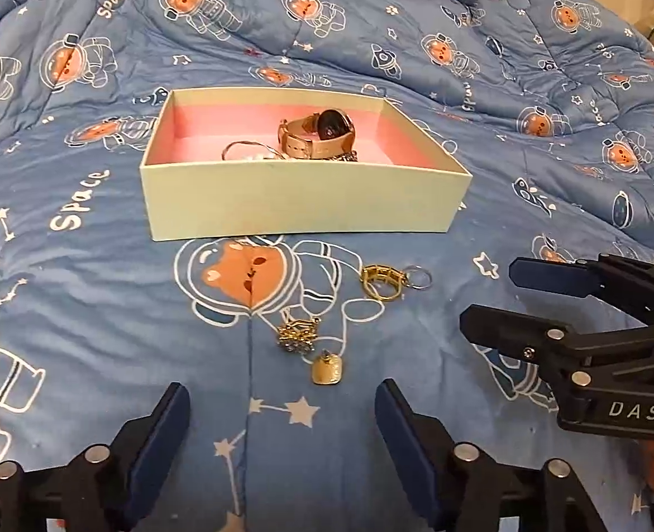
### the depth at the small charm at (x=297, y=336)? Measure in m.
Around 0.145 meters.

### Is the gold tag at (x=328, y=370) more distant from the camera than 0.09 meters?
yep

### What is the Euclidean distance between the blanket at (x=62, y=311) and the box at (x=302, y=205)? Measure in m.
They're about 0.140 meters apart.

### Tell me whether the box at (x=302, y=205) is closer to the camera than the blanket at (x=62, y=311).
nope

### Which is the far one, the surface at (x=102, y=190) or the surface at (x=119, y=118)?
The surface at (x=119, y=118), I'd say.

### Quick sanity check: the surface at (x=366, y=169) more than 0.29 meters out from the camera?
nope

